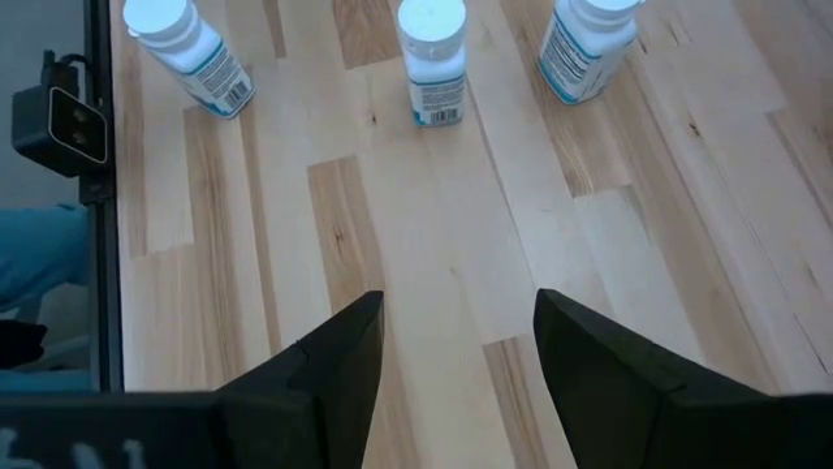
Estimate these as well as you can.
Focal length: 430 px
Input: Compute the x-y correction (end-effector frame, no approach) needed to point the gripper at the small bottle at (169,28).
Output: left: 158 millimetres, up: 84 millimetres
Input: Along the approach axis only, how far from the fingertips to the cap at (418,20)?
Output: ~171 millimetres
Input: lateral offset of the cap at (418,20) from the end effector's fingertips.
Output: left: 13 millimetres
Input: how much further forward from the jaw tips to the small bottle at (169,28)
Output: ~177 millimetres
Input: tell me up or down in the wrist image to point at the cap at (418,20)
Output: up
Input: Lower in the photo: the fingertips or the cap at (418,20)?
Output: the fingertips
